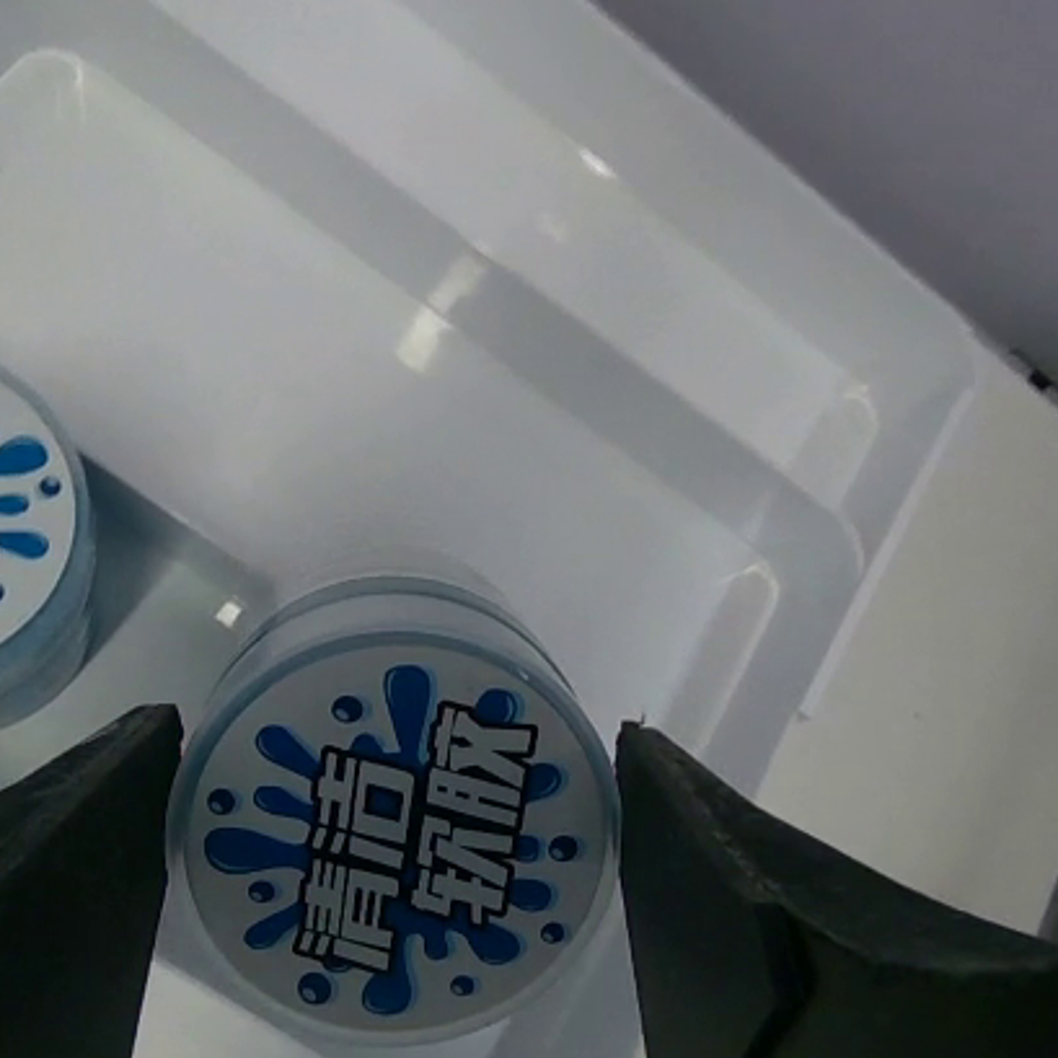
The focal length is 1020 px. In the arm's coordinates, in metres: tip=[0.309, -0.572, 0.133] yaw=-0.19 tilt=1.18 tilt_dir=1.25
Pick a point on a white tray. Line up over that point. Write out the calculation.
White tray: pixel (257, 259)
Where the gripper would land: (395, 743)
Gap right in the image ≈ -0.016 m
Gap up in the image ≈ 0.146 m
Image right, in the arm's axes = (cos(yaw), sin(yaw)) = (cos(-0.19), sin(-0.19)) = (0.982, -0.189)
Image up, in the arm's axes = (-sin(yaw), cos(yaw)) = (0.189, 0.982)
Move = gap right × image right + gap up × image up = -0.016 × (0.982, -0.189) + 0.146 × (0.189, 0.982) = (0.012, 0.146) m
New position = tip + move = (0.309, -0.572) + (0.012, 0.146) = (0.321, -0.426) m
Length of the move = √(0.012² + 0.146²) = 0.146 m
Lined up before moving (within 0.02 m)? 0.146 ≥ 0.02, so no
